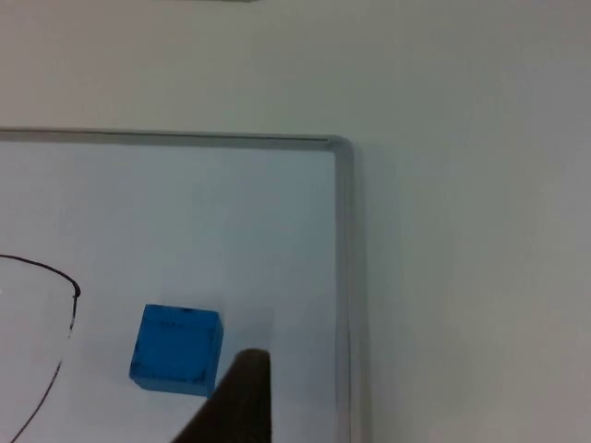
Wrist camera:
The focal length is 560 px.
**Question:** Estimate how far from the lens the blue cube near (177, 346) is.
a: 2.762 meters
b: 1.415 meters
c: 0.371 meters
d: 0.725 meters
**Answer:** c: 0.371 meters

**Question:** Determine the distance from the blue cube near (177, 346) to the surface at (259, 93).
a: 0.563 meters
b: 0.276 meters
c: 2.346 meters
d: 1.150 meters
**Answer:** b: 0.276 meters

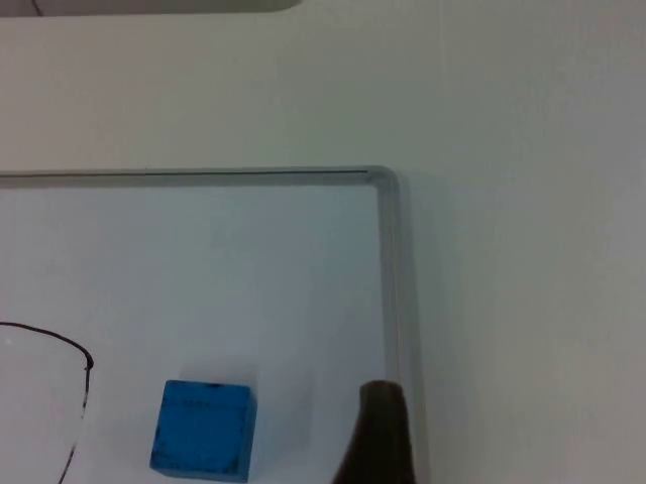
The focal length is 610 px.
**Question:** Estimate how far from the lens the surface at (354, 18) is.
a: 0.280 meters
b: 2.441 meters
c: 0.576 meters
d: 1.186 meters
**Answer:** c: 0.576 meters

**Question:** Determine the distance from the surface at (145, 377) to the blue cube near (204, 428).
a: 0.086 meters
b: 0.145 meters
**Answer:** a: 0.086 meters

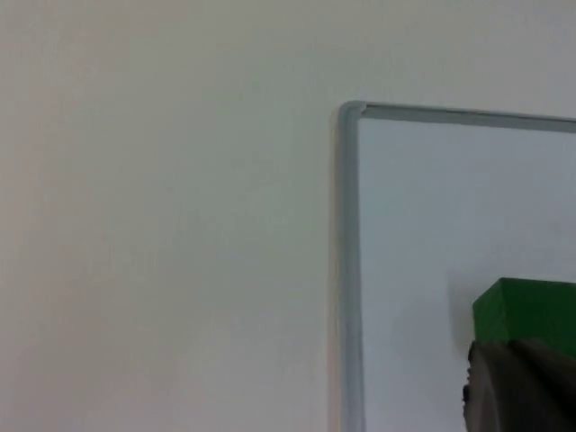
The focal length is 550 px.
**Question:** Estimate how far from the lens the surface at (90, 409) is.
a: 0.333 meters
b: 0.100 meters
c: 0.182 meters
**Answer:** a: 0.333 meters

**Question:** Determine the distance from the surface at (186, 391) to the green cube near (527, 310).
a: 0.214 meters
b: 0.117 meters
**Answer:** a: 0.214 meters

